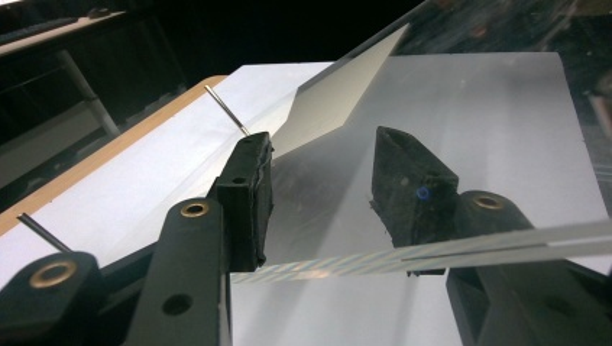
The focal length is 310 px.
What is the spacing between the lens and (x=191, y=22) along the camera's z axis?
4.163 feet

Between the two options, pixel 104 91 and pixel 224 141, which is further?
pixel 104 91

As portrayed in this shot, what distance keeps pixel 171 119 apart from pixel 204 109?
0.174ft

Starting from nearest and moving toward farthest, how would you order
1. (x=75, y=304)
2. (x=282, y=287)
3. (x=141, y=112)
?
(x=75, y=304) → (x=282, y=287) → (x=141, y=112)

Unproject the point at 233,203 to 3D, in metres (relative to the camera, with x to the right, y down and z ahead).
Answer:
(-0.019, 0.008, 0.081)

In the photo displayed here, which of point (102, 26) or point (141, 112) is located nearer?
point (102, 26)

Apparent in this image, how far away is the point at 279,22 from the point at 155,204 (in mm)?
850

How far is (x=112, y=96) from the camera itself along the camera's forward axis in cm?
215.8

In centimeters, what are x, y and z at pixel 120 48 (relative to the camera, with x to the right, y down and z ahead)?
(-127.8, -85.9, 213.6)

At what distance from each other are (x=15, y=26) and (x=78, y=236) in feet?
5.467

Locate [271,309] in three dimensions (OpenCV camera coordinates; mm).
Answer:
(-22, 85, 196)

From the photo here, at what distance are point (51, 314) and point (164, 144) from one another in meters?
0.399

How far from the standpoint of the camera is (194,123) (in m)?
0.448

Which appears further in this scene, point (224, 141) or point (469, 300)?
point (224, 141)

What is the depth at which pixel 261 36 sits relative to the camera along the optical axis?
1.078m

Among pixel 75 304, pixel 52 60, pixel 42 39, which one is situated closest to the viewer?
pixel 75 304

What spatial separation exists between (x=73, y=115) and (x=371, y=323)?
1.927 m

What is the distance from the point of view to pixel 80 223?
0.307 metres

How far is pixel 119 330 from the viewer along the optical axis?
0.205ft

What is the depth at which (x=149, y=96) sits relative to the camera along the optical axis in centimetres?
242.9

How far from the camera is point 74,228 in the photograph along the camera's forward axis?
30.3 centimetres

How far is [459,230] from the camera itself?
0.071 metres

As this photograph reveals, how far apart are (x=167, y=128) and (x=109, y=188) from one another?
136 mm
